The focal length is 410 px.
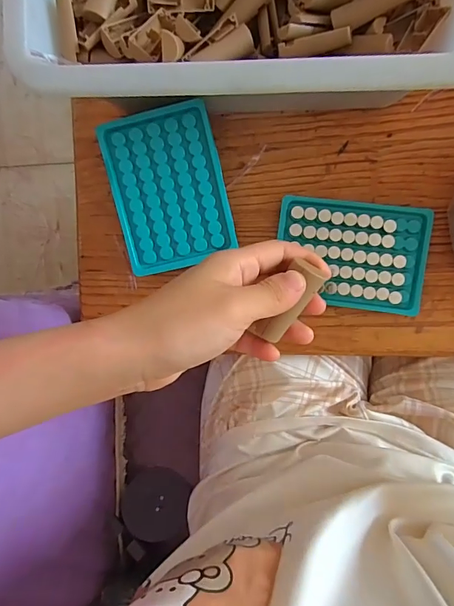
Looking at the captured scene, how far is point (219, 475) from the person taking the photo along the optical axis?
15.90 inches

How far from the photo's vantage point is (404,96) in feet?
1.18

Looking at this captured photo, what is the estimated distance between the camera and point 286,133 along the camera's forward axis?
0.37m

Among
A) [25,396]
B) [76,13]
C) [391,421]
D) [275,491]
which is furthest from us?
[391,421]

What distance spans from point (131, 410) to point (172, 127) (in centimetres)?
34.0

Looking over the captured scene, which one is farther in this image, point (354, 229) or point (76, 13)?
point (354, 229)

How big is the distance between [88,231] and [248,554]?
1.026 feet

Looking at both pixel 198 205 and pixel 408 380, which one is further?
pixel 408 380

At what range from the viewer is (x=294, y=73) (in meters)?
0.27

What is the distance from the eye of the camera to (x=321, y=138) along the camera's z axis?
0.37 m

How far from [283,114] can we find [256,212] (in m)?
0.09

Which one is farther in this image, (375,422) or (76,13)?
(375,422)

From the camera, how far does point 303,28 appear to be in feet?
0.93

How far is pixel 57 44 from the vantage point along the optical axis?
29.5 centimetres

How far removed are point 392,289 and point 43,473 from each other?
14.30 inches

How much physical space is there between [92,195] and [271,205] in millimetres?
179

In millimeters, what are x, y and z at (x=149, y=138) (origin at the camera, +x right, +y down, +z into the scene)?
(-67, -140, 347)

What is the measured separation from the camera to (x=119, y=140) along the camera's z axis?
0.35m

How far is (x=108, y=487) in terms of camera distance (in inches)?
19.22

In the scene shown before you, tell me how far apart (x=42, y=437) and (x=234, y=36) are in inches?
14.76

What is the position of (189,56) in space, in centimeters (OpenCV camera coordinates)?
(-2.8, -18.2, 30.0)

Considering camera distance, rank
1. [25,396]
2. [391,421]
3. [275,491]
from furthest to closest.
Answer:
[391,421]
[275,491]
[25,396]

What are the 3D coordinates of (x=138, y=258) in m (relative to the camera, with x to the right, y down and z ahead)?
(-0.079, -0.040, 0.364)
